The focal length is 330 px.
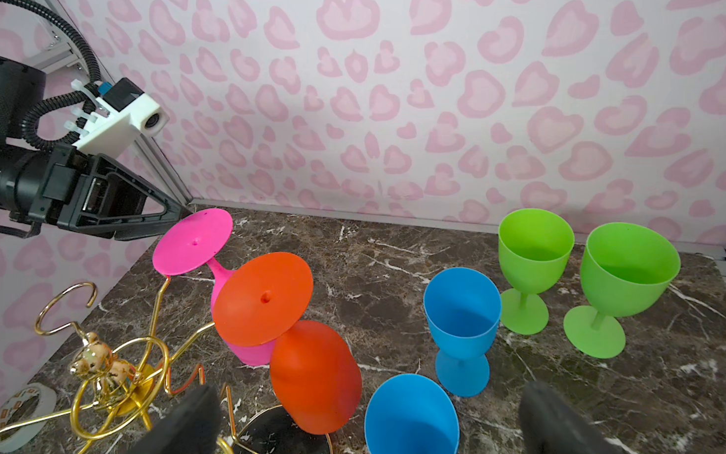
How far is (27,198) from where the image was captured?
292 mm

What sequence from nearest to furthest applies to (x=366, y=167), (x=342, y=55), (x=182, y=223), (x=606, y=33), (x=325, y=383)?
(x=325, y=383) < (x=182, y=223) < (x=606, y=33) < (x=342, y=55) < (x=366, y=167)

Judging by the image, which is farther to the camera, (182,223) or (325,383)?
(182,223)

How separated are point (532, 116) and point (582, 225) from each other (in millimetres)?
229

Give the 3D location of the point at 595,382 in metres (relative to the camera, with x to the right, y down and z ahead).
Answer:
(0.303, 0.188, 0.437)

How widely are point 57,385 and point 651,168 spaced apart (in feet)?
3.439

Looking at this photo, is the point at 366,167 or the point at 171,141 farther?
the point at 171,141

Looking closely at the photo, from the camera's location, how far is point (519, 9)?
0.411 m

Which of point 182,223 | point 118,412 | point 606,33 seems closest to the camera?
point 118,412

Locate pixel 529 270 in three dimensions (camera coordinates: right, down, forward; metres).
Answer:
(0.196, 0.047, 0.391)

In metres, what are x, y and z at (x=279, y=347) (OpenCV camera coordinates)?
(-0.072, 0.097, 0.294)

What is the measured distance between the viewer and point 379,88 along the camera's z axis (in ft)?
1.801

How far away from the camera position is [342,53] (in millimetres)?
529

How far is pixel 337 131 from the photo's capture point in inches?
25.09

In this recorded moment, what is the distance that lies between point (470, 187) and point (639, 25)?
1.028 feet

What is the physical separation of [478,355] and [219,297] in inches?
10.89

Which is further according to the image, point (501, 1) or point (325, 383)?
point (501, 1)

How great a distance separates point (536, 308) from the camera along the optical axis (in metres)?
0.513

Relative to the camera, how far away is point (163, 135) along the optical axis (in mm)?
813

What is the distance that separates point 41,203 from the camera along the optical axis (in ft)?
0.899

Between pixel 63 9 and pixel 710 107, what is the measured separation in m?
1.086

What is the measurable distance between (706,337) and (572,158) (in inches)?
11.05

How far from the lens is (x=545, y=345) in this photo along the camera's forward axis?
0.479 meters
